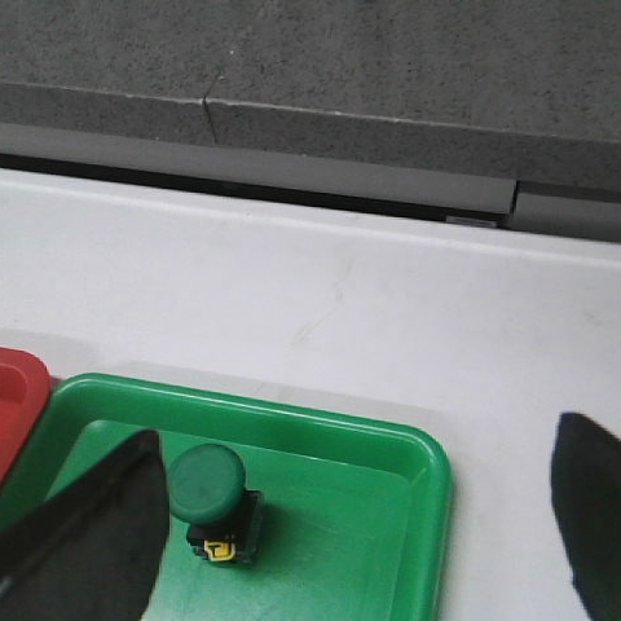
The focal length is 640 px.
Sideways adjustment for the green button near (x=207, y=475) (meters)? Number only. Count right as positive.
-0.072
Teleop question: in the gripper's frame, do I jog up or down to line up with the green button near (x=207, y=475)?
down
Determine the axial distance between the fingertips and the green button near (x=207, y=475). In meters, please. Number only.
0.152
